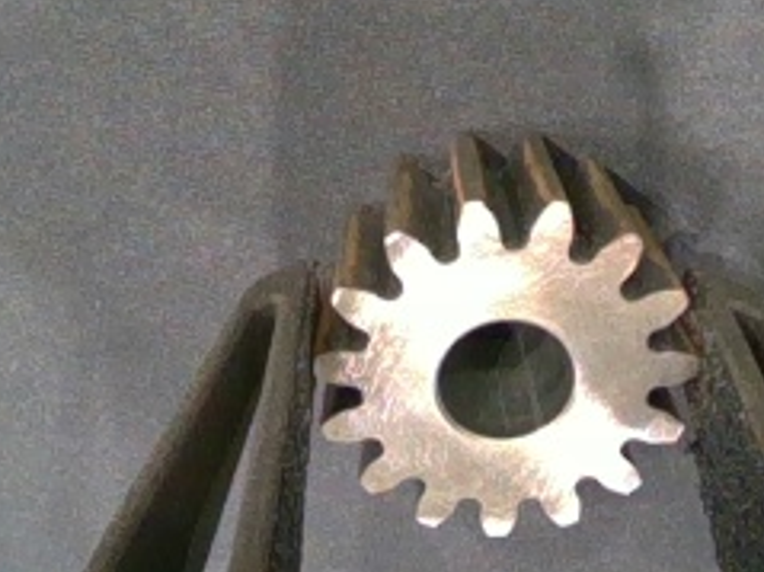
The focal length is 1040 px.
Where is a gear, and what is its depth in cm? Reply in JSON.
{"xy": [513, 298], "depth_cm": 11.4}
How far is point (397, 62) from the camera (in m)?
0.124
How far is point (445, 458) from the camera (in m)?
0.123
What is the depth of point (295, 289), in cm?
12.1
